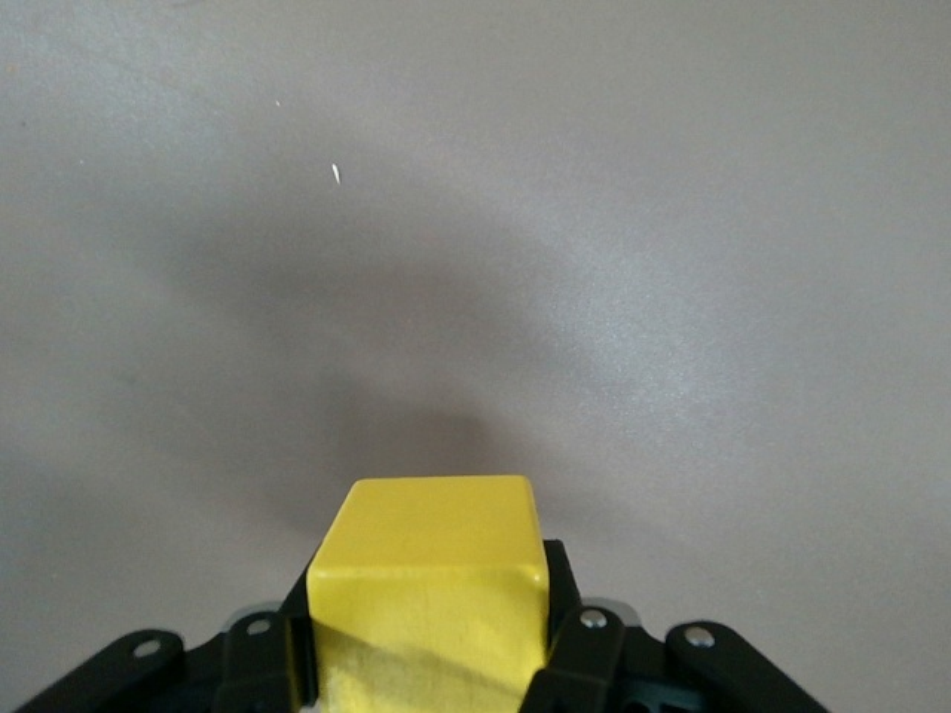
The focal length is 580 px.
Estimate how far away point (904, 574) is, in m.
0.22
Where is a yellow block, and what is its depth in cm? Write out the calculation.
Location: (427, 572)
Edges: (309, 594), (547, 594)
Size in pixels = 547 - 309 = 238 px
Actual size ≈ 4.9 cm
Depth = focal length * actual size / size in pixels = 580 * 4.9 / 238 = 11.9 cm
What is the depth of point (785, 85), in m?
0.20
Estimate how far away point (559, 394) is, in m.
0.21
